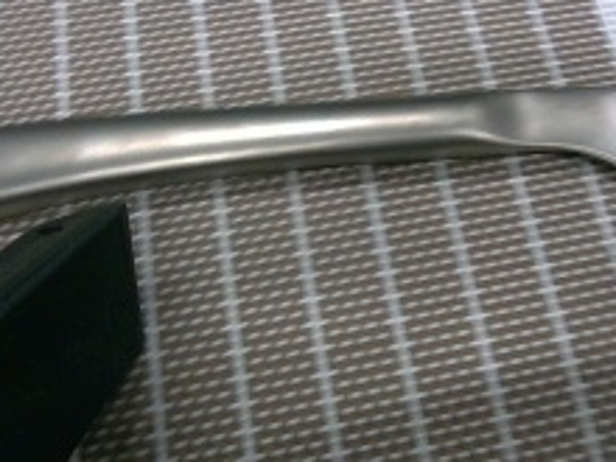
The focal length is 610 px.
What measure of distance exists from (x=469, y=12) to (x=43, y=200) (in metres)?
0.08

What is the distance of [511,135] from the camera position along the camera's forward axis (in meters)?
0.10

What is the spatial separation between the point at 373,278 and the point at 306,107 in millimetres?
31

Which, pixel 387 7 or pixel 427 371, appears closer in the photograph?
pixel 427 371

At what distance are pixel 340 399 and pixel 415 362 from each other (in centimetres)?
1.3

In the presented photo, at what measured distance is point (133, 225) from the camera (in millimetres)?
106

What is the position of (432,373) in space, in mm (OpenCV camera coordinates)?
(20, 22, 94)

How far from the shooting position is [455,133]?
10.0 cm

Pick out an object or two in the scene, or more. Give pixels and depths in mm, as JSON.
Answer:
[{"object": "steel table knife", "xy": [376, 141], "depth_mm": 102}, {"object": "striped placemat", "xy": [376, 365], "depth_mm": 96}]

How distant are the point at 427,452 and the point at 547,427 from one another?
0.062ft

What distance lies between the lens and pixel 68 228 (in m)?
0.08

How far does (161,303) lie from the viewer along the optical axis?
10.2 cm

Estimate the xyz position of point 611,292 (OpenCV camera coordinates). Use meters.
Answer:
(0.050, 0.010, 0.095)

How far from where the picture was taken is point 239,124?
0.10 metres

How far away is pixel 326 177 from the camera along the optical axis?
0.10m

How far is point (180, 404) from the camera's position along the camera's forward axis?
9.7cm

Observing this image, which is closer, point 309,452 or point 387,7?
point 309,452
